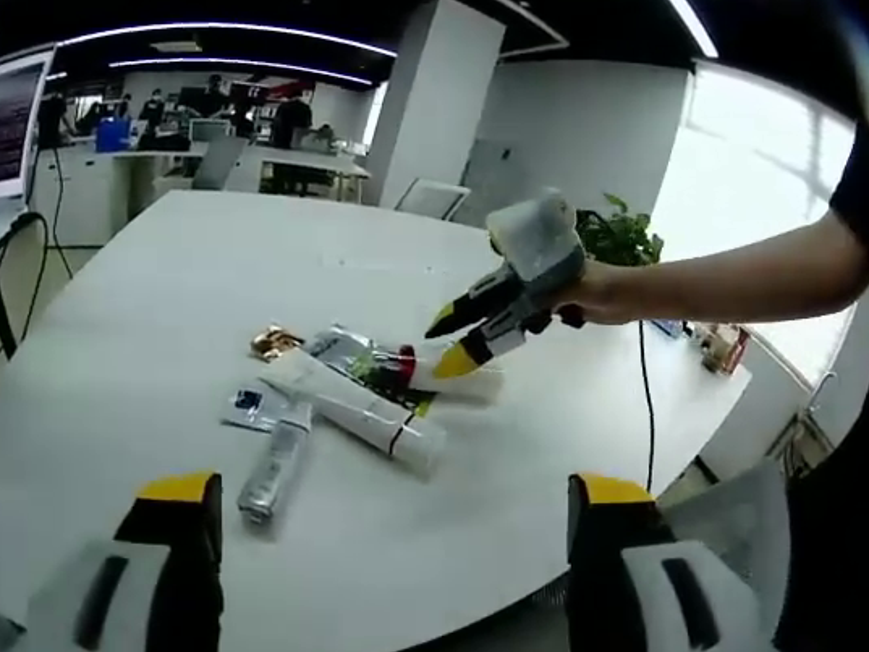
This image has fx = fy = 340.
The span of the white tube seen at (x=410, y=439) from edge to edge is 4.3 cm.
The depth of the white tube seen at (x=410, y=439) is 27.8 cm.
